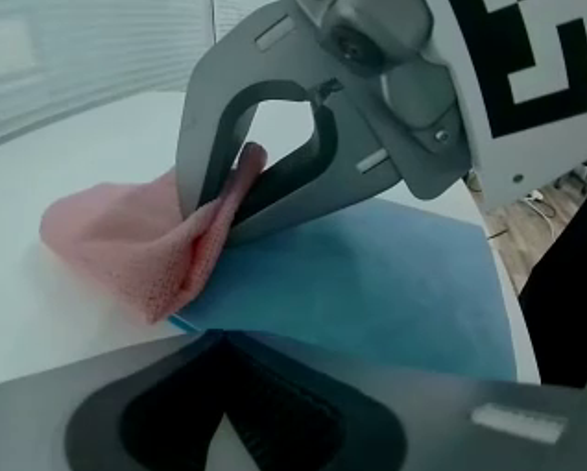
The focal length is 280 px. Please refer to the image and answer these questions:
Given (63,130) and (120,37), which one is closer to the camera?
(63,130)

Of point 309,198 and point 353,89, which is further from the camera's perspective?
point 309,198

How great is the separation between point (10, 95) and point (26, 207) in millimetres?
320

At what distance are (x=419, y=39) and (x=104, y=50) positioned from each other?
0.656 metres

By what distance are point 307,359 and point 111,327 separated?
0.101m

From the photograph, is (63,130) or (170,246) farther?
(63,130)

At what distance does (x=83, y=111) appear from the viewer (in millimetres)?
421

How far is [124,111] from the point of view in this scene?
1.394 ft

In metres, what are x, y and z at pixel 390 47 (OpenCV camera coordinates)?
(0.029, -0.050, 0.067)

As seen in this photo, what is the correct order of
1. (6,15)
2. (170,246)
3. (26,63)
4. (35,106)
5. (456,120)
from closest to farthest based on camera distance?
(456,120), (170,246), (6,15), (26,63), (35,106)

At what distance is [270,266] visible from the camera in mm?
167

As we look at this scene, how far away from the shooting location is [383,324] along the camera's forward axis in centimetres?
14.6

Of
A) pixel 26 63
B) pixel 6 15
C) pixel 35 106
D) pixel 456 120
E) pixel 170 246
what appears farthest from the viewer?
pixel 35 106

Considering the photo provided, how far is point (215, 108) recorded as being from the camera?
10.4 centimetres

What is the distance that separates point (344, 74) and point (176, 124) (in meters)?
0.362

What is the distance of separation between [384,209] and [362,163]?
0.111m

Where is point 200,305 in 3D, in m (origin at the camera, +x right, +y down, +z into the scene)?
(-0.047, 0.038, 0.140)

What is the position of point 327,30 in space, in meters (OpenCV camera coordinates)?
(0.013, -0.060, 0.072)

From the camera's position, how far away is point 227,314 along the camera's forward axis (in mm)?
138

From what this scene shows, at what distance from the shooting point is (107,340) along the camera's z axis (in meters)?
0.117

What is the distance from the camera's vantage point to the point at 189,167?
0.122 metres

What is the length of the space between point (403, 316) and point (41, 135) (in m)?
0.530

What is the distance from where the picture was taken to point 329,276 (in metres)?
0.167
